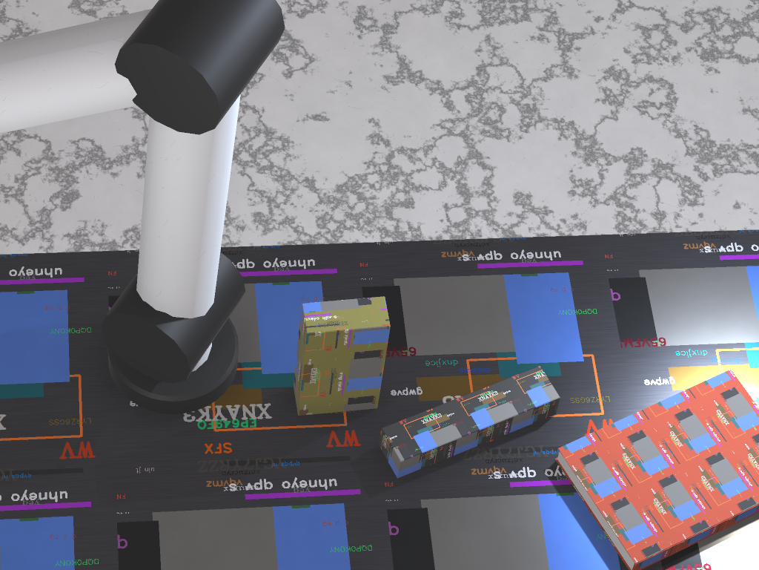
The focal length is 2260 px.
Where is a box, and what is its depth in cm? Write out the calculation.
Location: (341, 355)
Endpoints: (295, 359), (386, 352)
Size in the image = sqrt((386 - 295)^2 + (359 - 352)^2) = 91 px
True size ≈ 9.9 cm
Depth = focal length * true size / size in the image = 2260 * 9.9 / 91 = 245.9 cm
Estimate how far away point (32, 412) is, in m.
2.466
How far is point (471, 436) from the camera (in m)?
2.460
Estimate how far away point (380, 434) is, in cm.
245.9
